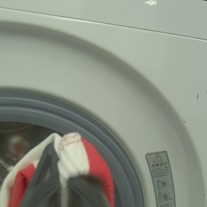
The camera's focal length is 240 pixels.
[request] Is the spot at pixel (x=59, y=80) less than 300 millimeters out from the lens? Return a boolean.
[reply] True
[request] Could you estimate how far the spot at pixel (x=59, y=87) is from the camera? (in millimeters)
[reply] 247 millimeters
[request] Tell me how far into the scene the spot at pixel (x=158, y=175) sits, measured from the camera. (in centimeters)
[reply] 29.4 centimeters
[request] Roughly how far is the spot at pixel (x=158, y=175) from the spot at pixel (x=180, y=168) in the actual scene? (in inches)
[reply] 1.1 inches
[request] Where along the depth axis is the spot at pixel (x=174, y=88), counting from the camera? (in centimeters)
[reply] 26.7 centimeters
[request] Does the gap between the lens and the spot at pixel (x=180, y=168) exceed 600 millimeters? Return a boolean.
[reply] False
